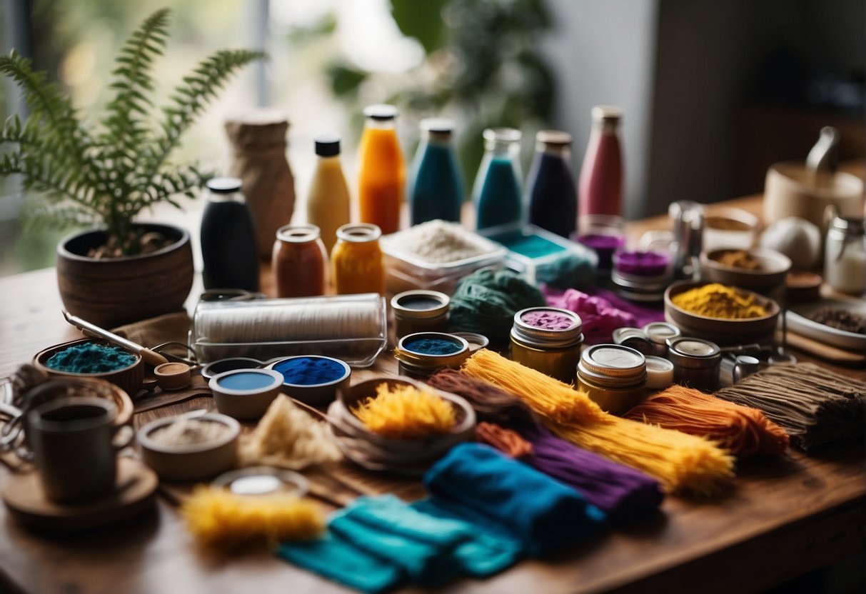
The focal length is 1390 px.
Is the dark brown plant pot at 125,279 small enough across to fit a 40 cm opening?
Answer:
yes
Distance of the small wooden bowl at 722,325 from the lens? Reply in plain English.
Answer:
The estimated depth of the small wooden bowl at 722,325 from the camera is 154 cm.
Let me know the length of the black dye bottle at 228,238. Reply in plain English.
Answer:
Along its longest axis, the black dye bottle at 228,238 measures 13 cm.
